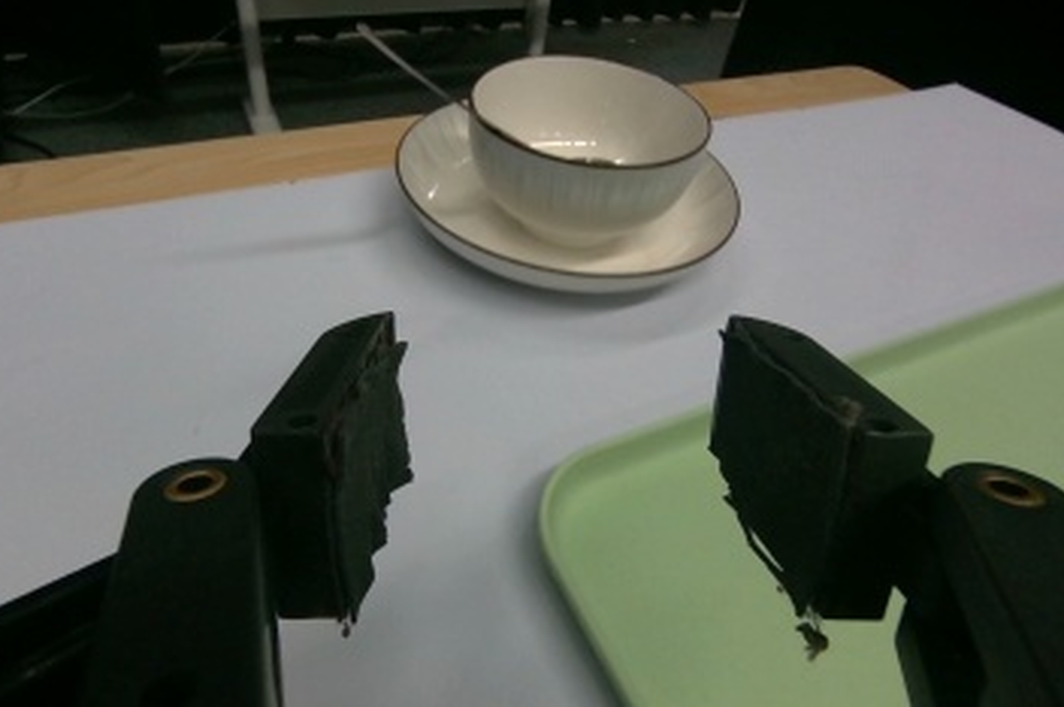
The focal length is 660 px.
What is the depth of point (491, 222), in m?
0.34
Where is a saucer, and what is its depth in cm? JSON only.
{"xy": [669, 240], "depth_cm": 33.9}
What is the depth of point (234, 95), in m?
1.75
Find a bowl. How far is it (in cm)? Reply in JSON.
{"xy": [590, 134], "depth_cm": 35.7}
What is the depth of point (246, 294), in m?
0.30
